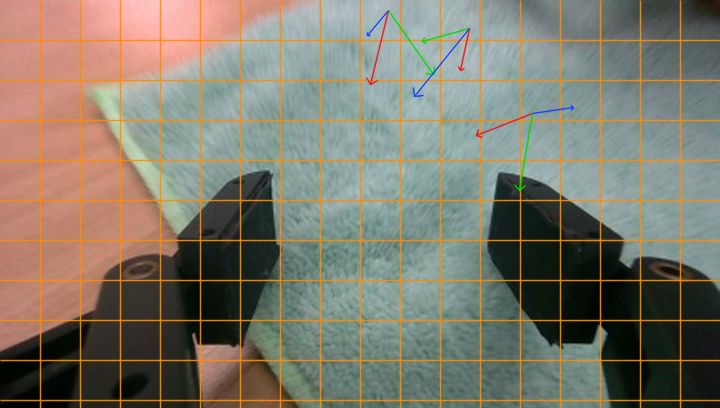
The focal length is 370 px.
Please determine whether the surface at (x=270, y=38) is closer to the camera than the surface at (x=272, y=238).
No
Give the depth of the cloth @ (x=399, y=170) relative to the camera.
~11.5 cm
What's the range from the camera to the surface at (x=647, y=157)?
~13.0 cm
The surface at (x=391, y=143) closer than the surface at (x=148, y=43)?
Yes
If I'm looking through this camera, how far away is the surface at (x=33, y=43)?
~13.9 cm
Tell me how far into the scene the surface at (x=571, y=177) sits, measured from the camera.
~12.3 cm
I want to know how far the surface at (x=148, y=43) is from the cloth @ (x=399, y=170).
~11.4 cm
